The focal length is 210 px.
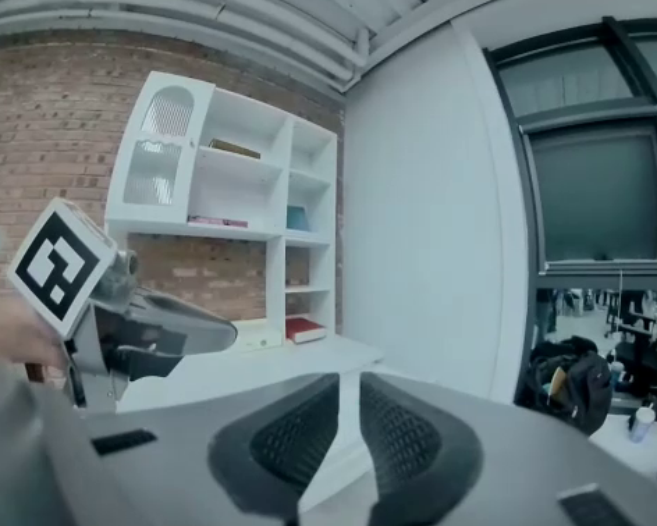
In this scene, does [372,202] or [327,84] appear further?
[327,84]

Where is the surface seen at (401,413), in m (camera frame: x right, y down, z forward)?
(0.029, 0.062, 0.071)

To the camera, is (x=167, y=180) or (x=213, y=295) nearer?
(x=167, y=180)

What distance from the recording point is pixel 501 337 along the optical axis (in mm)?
685

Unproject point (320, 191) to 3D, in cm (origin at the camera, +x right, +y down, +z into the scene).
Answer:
(-4.8, -42.1, 120.4)

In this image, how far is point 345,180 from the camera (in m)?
1.552

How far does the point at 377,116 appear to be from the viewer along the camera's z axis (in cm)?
130.1

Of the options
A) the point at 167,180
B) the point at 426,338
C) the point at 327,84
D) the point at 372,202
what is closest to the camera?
the point at 167,180

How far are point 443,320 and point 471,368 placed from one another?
263mm

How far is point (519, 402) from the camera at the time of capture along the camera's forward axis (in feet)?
2.163

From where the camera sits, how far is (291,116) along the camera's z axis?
0.988 m

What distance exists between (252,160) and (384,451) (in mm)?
1031

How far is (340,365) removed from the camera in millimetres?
717

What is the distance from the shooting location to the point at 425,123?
1009 mm

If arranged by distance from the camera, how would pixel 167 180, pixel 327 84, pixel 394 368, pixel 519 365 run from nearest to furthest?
pixel 519 365 → pixel 167 180 → pixel 394 368 → pixel 327 84

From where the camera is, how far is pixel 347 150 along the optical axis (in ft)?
5.113

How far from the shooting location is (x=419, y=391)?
83 mm

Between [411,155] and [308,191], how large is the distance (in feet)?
2.126

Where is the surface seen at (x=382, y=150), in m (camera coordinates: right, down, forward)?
(0.343, -0.743, 1.268)

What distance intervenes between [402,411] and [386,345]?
1.246 metres

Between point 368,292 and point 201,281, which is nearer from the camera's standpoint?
point 201,281

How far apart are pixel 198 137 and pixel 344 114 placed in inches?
53.19

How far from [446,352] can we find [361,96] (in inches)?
75.30
